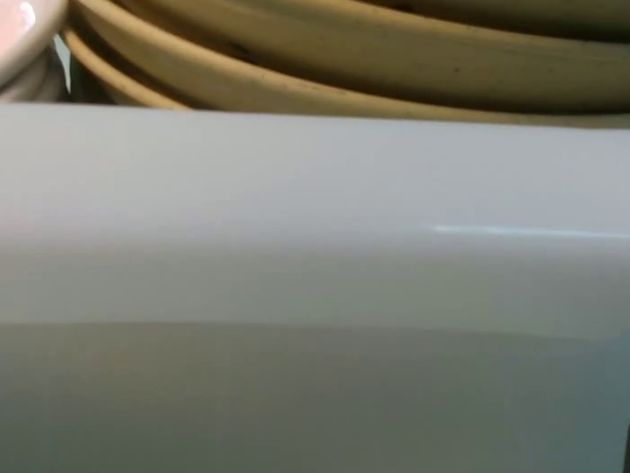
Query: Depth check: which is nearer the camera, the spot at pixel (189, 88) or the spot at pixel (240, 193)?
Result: spot at pixel (240, 193)
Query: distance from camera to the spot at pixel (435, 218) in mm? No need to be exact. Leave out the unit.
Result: 133
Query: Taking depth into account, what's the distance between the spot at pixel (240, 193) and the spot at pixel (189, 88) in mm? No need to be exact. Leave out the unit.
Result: 69
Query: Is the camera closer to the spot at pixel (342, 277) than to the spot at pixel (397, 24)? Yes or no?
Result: Yes
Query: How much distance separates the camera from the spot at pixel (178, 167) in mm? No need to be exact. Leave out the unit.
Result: 135
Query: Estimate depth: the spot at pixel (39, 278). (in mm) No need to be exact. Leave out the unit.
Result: 131
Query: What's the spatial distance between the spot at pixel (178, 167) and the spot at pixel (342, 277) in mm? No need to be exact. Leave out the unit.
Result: 32
